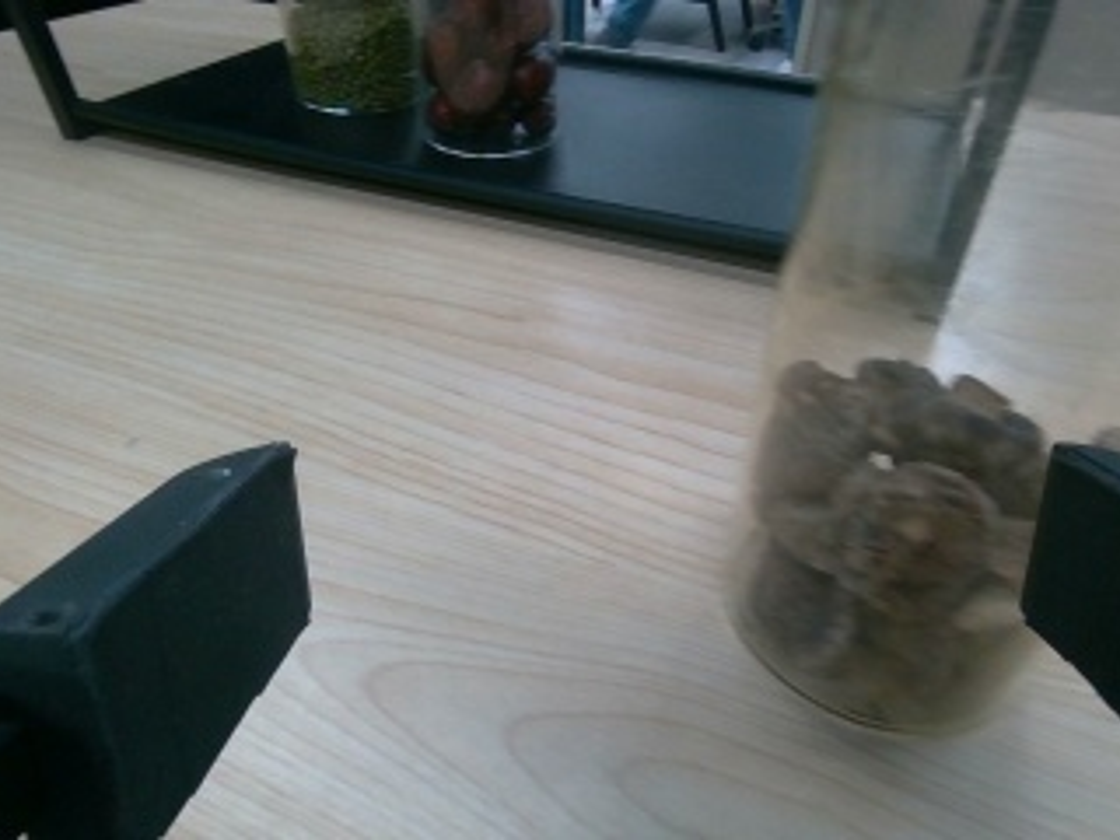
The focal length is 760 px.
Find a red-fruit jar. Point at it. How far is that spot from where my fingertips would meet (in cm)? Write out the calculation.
Where the fingertips would meet: pixel (660, 463), depth ~ 11.2 cm
Red-fruit jar: pixel (484, 40), depth ~ 30.5 cm
Forward = object depth - fingertip depth = 30.5 - 11.2 = 19.3 cm
Right of the fingertips ~ -5.5 cm
Down from the fingertips ~ -15.9 cm
Distance = sqrt(forward**2 + right**2 + down**2) = sqrt(19.3**2 + (-5.5)**2 + (-15.9)**2) = 25.6 cm
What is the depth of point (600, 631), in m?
0.157
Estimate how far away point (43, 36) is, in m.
0.331
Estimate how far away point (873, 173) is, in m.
0.094
